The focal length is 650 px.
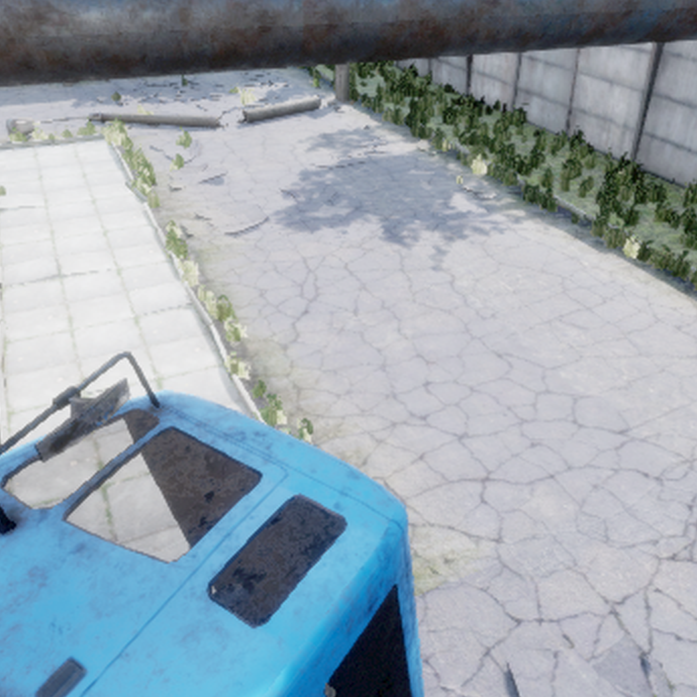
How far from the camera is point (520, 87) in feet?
72.3

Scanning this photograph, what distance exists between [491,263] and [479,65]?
1377cm

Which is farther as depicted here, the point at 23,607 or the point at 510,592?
the point at 510,592

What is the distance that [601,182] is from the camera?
17.0 m

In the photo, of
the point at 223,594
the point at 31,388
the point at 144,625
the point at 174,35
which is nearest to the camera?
the point at 144,625

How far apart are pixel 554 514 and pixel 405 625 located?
14.5 feet

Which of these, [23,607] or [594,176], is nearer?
[23,607]

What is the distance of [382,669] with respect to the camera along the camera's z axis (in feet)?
16.5

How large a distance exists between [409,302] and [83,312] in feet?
18.4

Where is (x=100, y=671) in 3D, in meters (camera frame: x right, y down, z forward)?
(-0.99, 1.30, 2.53)

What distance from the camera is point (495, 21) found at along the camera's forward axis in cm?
400

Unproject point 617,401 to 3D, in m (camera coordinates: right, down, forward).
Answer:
(3.91, 0.78, 9.09)

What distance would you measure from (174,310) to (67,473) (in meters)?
4.12

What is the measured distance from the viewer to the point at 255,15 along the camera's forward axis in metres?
3.49

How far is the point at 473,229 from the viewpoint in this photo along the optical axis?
1447cm

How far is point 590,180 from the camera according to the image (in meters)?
16.3

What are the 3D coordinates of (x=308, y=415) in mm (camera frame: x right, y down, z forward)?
(-536, 959, 8950)

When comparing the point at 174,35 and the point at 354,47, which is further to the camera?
the point at 354,47

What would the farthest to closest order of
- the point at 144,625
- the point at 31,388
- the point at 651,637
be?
the point at 31,388
the point at 651,637
the point at 144,625

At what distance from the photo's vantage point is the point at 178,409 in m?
3.70

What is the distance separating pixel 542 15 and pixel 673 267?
380 inches

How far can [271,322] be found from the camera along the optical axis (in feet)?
36.5

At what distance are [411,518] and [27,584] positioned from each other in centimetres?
498
